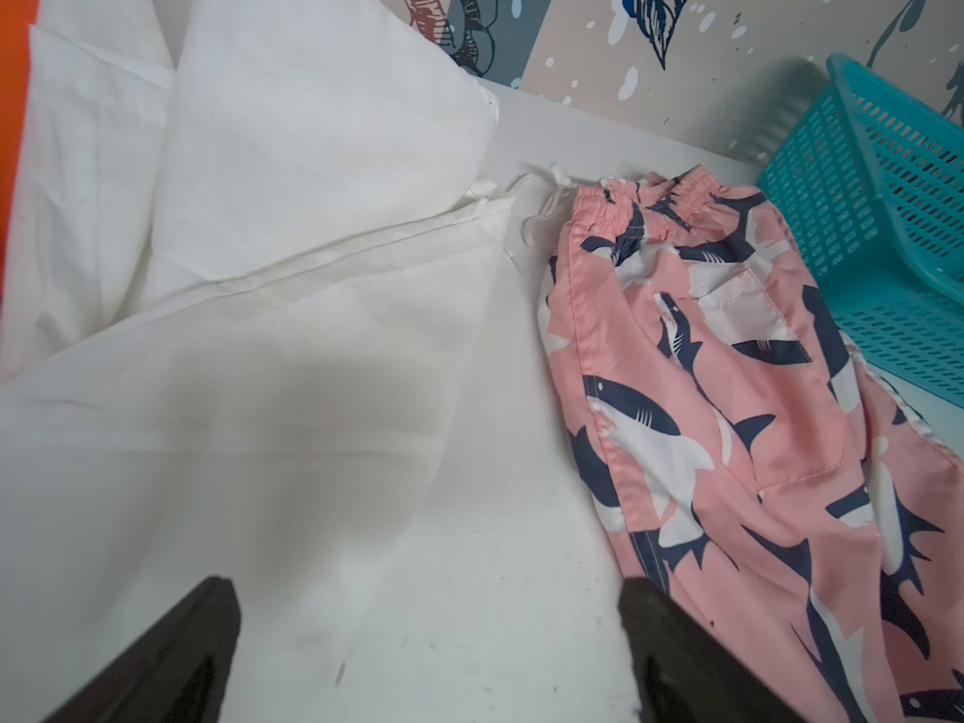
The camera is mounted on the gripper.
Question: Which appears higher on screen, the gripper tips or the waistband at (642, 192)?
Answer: the waistband at (642, 192)

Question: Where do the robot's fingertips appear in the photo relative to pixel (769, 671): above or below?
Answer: above

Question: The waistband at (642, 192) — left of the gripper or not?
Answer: nope

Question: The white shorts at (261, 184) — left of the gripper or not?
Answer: yep

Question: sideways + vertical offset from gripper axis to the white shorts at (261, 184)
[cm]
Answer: left: 9.0 cm / up: 6.5 cm

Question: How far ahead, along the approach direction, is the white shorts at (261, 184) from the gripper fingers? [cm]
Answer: about 17.2 cm

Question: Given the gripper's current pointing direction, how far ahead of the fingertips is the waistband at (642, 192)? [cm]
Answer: about 29.9 cm

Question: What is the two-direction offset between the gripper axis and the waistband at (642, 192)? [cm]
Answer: right: 16.9 cm / up: 4.7 cm

